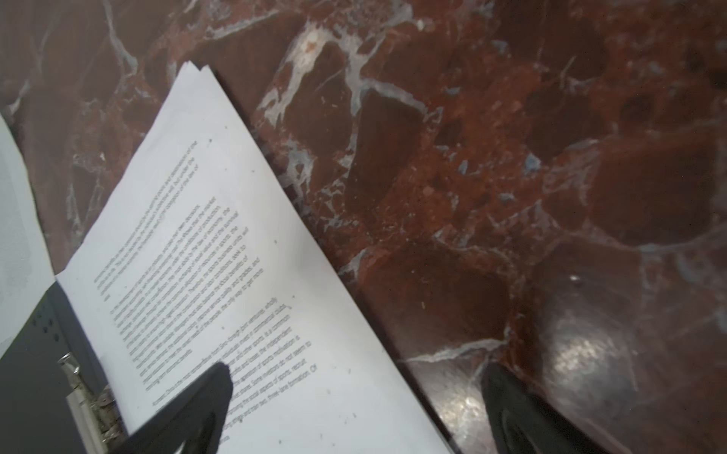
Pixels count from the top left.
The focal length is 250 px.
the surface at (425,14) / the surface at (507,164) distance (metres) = 0.068
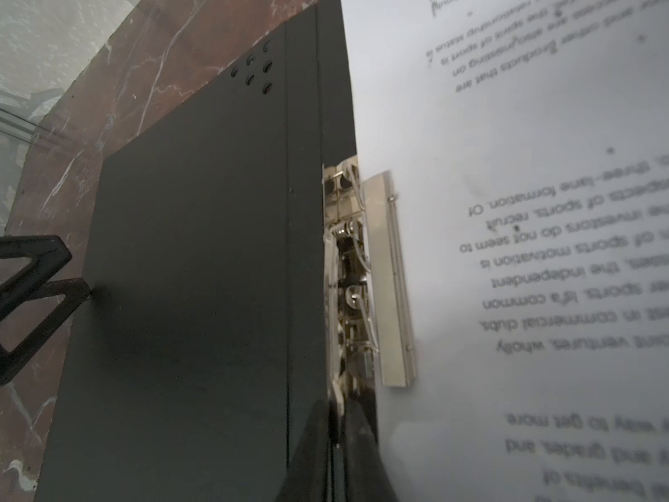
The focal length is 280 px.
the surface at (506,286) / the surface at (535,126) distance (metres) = 0.048
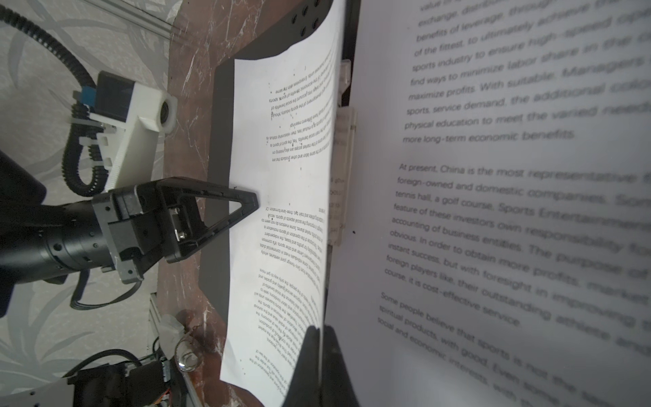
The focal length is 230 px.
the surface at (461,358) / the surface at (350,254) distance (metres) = 0.068
